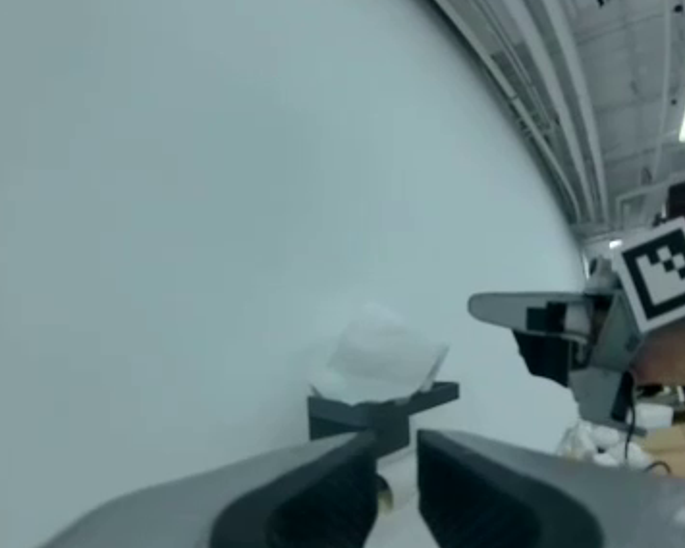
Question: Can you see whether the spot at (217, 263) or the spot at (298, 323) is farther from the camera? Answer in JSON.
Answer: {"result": "spot at (298, 323)"}

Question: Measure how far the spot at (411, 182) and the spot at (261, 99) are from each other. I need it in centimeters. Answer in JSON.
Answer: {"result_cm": 30.6}

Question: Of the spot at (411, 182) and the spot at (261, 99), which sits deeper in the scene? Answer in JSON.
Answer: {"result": "spot at (411, 182)"}

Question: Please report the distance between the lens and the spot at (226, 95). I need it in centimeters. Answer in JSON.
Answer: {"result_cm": 30.1}

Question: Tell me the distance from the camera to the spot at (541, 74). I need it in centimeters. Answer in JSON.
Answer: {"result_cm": 119.0}

